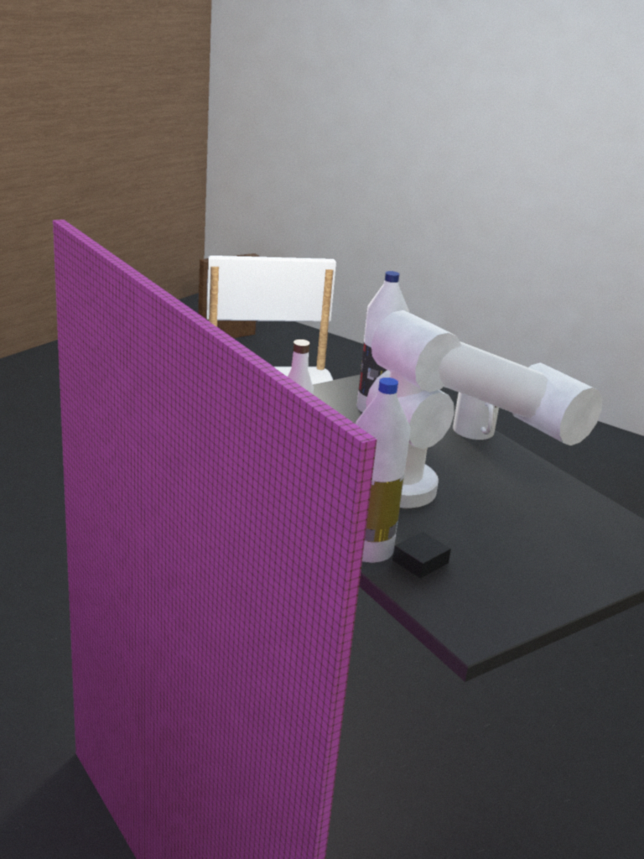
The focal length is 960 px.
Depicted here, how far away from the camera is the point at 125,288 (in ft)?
4.96

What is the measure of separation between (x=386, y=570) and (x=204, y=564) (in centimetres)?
31.1

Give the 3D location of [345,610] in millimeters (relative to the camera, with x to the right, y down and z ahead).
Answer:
(29, 217, 1155)

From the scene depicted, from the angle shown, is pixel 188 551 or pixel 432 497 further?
pixel 432 497

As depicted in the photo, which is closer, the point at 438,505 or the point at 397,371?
the point at 397,371

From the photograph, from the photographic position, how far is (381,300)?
6.571 feet

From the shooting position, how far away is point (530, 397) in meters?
1.66

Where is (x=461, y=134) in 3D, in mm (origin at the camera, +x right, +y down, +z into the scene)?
(609, -1285, 4183)

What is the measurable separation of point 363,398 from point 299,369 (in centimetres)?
30.0

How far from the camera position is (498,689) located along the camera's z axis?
2.64 m

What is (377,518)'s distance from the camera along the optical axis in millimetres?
1560

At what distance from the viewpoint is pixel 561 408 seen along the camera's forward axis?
163.1 centimetres

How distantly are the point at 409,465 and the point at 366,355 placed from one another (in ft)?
1.27

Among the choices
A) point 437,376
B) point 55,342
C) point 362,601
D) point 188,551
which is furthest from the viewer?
point 55,342

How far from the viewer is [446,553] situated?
1.60 metres

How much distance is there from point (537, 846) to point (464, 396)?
1045 mm

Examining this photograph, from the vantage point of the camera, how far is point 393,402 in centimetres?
149.8
